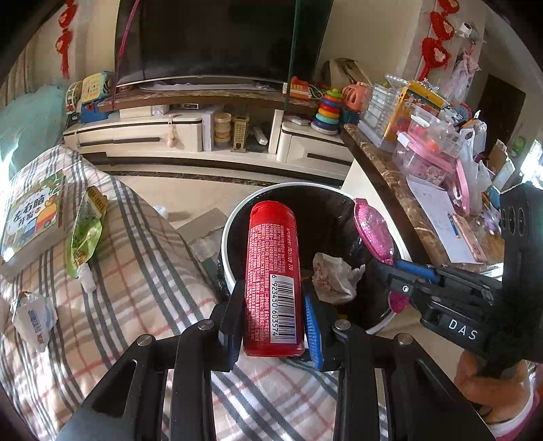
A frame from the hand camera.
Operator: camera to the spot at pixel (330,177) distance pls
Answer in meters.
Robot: 1.112 meters
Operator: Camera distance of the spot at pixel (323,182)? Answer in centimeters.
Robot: 114.3 centimeters
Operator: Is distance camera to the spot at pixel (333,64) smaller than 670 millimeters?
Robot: No
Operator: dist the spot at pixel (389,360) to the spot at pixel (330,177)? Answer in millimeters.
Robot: 1142 millimeters
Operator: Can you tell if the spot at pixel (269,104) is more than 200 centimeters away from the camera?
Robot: No
